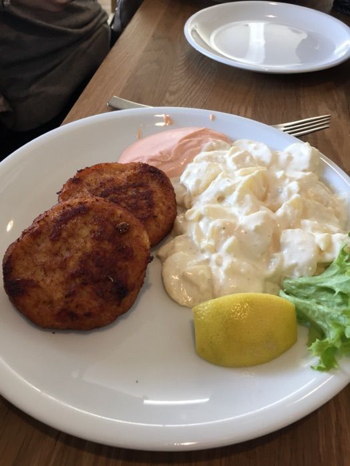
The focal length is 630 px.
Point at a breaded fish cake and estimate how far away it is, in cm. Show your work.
Position in the image: (77, 265)
Edge pixels: (11, 299), (144, 229)
Size in pixels = sqrt((144 - 11)^2 + (299 - 229)^2) = 150 px
Actual size: about 8.6 cm
Depth = focal length * actual size / size in pixels = 630 * 8.6 / 150 = 36.1 cm
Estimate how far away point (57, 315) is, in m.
0.35
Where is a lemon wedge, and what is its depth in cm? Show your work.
Position in the image: (243, 329)
Edge pixels: (195, 334), (295, 322)
Size in pixels = sqrt((295 - 195)^2 + (334 - 322)^2) = 101 px
Actual size: about 5.5 cm
Depth = focal length * actual size / size in pixels = 630 * 5.5 / 101 = 34.3 cm
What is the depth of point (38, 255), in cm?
36.0
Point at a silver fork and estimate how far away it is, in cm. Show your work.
Position in the image: (283, 127)
Edge pixels: (107, 103), (327, 127)
Size in pixels = sqrt((327 - 107)^2 + (127 - 103)^2) = 221 px
Actual size: about 18.0 cm
Depth = focal length * actual size / size in pixels = 630 * 18.0 / 221 = 51.3 cm
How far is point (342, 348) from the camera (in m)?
0.33
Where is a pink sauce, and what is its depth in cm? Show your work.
Position in the image: (171, 148)
Edge pixels: (118, 161), (226, 136)
Size in pixels = sqrt((226 - 118)^2 + (161 - 136)^2) = 111 px
Actual size: about 8.2 cm
Depth = focal length * actual size / size in pixels = 630 * 8.2 / 111 = 46.5 cm
